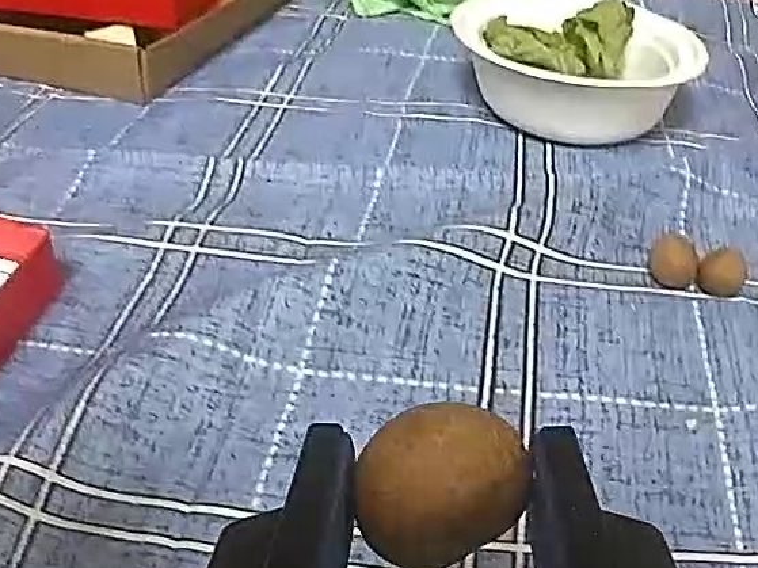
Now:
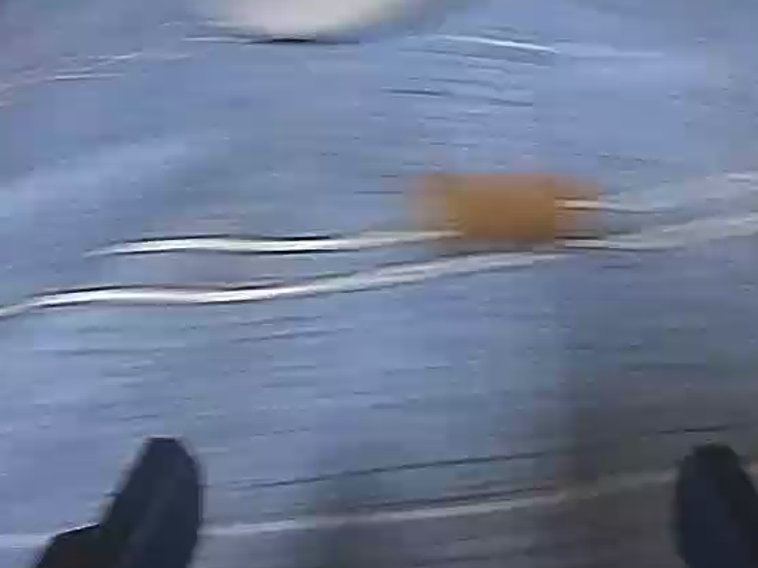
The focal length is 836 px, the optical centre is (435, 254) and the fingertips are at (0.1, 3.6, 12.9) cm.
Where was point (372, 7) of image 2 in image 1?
[597, 129]
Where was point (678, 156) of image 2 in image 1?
out of view
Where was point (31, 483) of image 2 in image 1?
[393, 350]
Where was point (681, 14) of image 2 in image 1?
out of view
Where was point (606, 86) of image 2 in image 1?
[753, 220]
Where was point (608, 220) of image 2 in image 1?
[755, 291]
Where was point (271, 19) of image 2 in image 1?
[526, 116]
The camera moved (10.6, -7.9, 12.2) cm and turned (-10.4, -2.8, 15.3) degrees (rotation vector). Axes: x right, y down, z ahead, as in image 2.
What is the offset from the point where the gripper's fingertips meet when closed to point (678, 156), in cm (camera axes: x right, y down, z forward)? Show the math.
Match in image 1: out of view, so can't triangulate
Depth by eye ≈ 23.3 cm
Right of the camera ≈ 7.0 cm
Down from the camera ≈ -2.8 cm
Offset = (right, down, depth) − fingertips = (7.0, -2.8, 23.3) − (0.1, 3.6, 12.9) = (6.9, -6.4, 10.4) cm
Between the fingers? no
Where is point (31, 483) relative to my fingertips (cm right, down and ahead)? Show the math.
Match in image 1: (393, 350)
Lens distortion: too large to triangulate
Depth by eye ≈ 19.5 cm
Right of the camera ≈ -10.6 cm
Down from the camera ≈ 6.0 cm
Offset = (right, down, depth) − fingertips = (-10.6, 6.0, 19.5) − (0.1, 3.6, 12.9) = (-10.7, 2.4, 6.6) cm
Between the fingers? no
